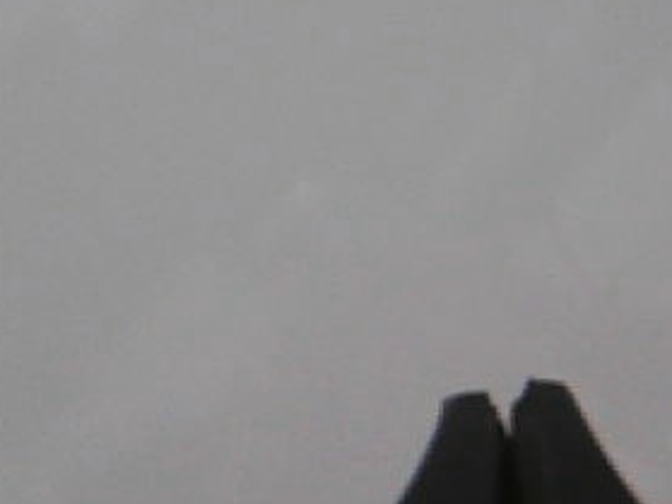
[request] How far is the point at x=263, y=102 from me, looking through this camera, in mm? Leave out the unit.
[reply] 276
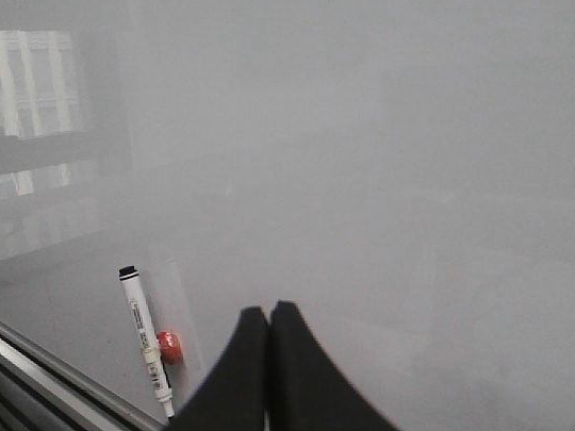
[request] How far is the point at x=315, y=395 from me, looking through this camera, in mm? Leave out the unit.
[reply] 79
